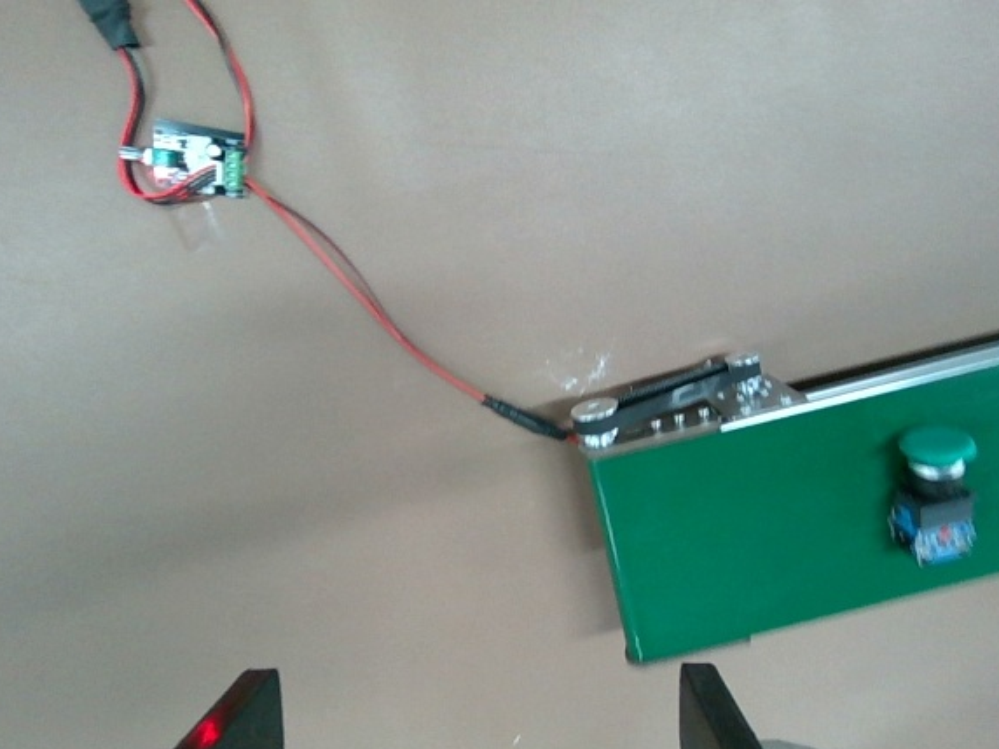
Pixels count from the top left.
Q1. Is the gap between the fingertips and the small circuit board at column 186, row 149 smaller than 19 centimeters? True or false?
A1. False.

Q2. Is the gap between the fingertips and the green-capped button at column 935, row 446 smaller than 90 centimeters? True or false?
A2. True.

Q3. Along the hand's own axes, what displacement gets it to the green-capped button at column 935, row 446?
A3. 25.1 centimeters right, 3.0 centimeters up, 23.7 centimeters forward.

